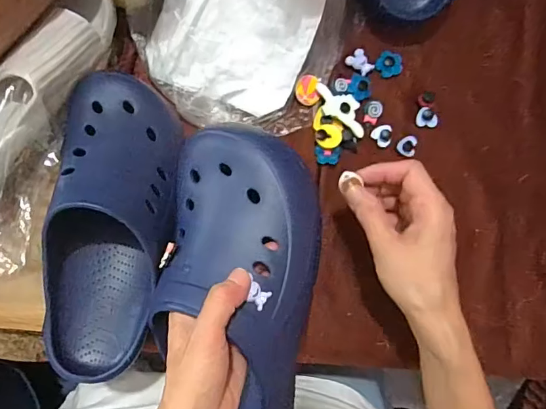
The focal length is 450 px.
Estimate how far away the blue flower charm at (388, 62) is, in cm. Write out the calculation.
Edges: (388, 50), (388, 78)
Real span ≈ 2.8 cm
Apparent span = 78 − 50 = 28 px
Depth = focal length × real span / apparent span = 450 × 2.8 / 28 = 45.0 cm
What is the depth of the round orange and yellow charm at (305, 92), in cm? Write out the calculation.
Edges: (307, 74), (307, 106)
Real span ≈ 3.1 cm
Apparent span = 106 − 74 = 32 px
Depth = focal length × real span / apparent span = 450 × 3.1 / 32 = 43.6 cm
